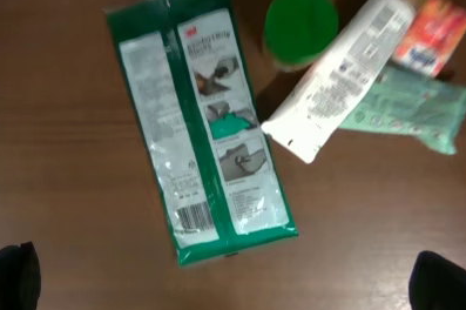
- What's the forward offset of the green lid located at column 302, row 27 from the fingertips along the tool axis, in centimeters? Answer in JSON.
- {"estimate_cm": 27.7}
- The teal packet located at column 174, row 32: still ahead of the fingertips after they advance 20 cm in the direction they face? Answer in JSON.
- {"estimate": true}
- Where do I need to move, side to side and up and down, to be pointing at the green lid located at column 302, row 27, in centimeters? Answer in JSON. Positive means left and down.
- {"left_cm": -7.5, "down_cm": -1.4}
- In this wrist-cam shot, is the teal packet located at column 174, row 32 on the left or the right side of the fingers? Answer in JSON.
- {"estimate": "left"}
